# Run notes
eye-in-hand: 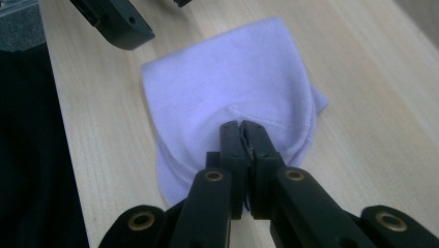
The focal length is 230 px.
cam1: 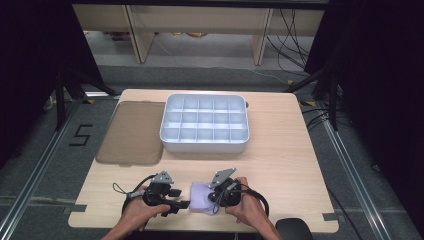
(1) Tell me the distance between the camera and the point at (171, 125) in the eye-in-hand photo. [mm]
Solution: 108 millimeters
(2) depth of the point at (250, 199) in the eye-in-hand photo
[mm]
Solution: 74 millimeters
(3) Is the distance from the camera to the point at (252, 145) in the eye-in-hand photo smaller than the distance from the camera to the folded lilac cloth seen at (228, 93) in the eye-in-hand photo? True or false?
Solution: true
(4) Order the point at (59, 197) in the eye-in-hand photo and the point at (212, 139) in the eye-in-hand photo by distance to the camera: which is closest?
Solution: the point at (212, 139) in the eye-in-hand photo
